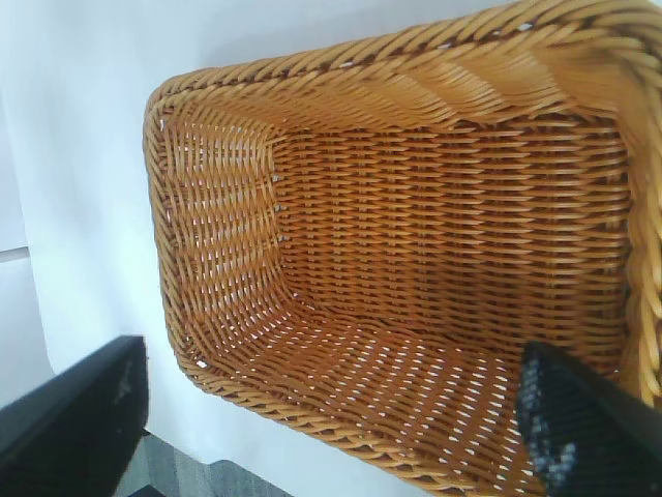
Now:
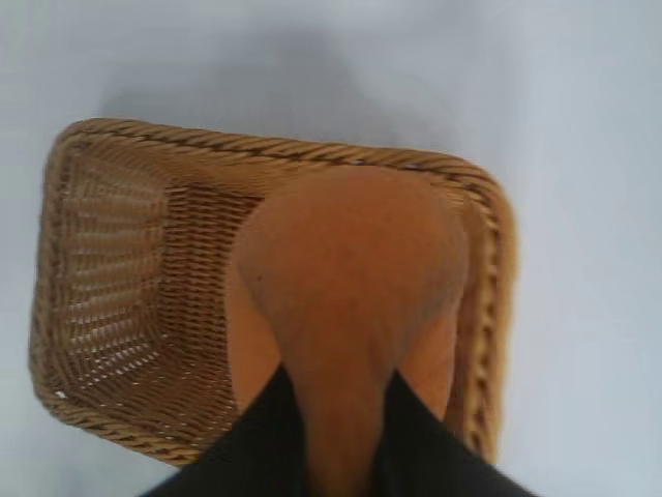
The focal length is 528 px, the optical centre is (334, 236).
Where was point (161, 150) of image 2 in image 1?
[234, 95]
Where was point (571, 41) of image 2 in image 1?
out of view
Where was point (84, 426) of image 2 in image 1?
[221, 394]
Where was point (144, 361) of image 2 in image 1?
[277, 323]
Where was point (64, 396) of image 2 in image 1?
[204, 365]
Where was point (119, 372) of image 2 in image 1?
[254, 336]
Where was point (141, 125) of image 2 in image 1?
[210, 73]
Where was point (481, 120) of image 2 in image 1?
out of view
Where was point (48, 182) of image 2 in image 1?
[147, 156]
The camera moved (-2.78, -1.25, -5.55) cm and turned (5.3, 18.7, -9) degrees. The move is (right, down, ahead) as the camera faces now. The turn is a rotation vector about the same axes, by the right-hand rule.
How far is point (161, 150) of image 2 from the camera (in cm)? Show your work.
Same point in image 1: (234, 95)
Lens distortion: small
Without the rotation = (234, 95) rotated by (-5.3, -18.7, 9) degrees = (65, 104)
Parallax in x = 65 - 161 = -96 px
Pixels from centre = 65 - 334 = -269 px
Depth = (focal length × move right - pixels from centre × move ahead) / parallax = (528 × (-2.78) - (-269) × (-5.55)) / (-96) = (-1467.84 - 1492.95) / (-96) = -2960.79 / (-96) = 30.8 cm
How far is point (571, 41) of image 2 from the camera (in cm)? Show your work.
Same point in image 1: out of view, so can't triangulate
Depth by eye ≈ 31.0 cm
